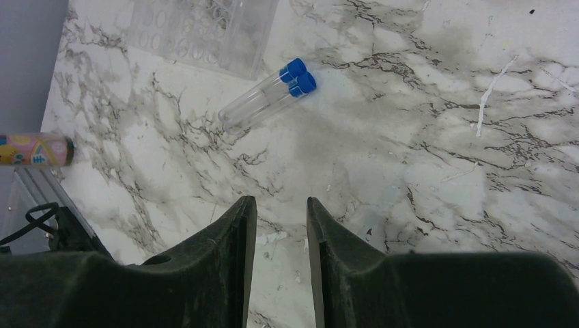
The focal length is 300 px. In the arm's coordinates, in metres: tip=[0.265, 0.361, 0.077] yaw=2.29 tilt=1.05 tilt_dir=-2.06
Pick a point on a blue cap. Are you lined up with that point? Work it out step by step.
Blue cap: pixel (294, 68)
Going straight down, the gripper lands at: (331, 199)
Gap right in the image ≈ -0.018 m
Gap up in the image ≈ 0.089 m
Image right, in the arm's axes = (cos(yaw), sin(yaw)) = (cos(2.29), sin(2.29)) = (-0.659, 0.752)
Image up, in the arm's axes = (-sin(yaw), cos(yaw)) = (-0.752, -0.659)
Move = gap right × image right + gap up × image up = -0.018 × (-0.659, 0.752) + 0.089 × (-0.752, -0.659) = (-0.055, -0.072) m
Goal = tip + move = (0.265, 0.361) + (-0.055, -0.072) = (0.210, 0.289) m
Length of the move = √((-0.055)² + (-0.072)²) = 0.091 m
Lined up (within 0.02 m)? 0.091 ≥ 0.02, so no
